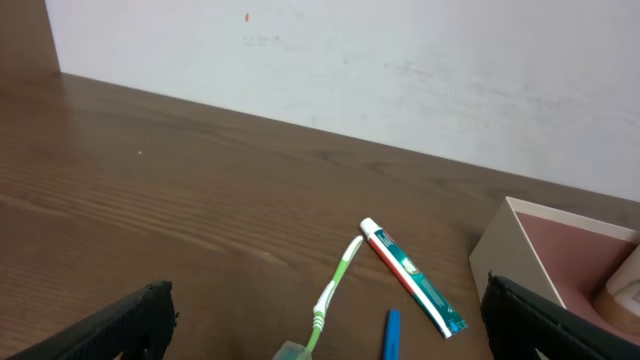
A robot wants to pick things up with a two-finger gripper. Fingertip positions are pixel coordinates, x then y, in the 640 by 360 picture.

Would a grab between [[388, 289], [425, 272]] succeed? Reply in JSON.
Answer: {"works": true}

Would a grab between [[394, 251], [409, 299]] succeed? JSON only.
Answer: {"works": false, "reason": "too_narrow"}

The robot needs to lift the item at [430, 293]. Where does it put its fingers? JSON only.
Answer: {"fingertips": [[377, 281], [422, 266]]}

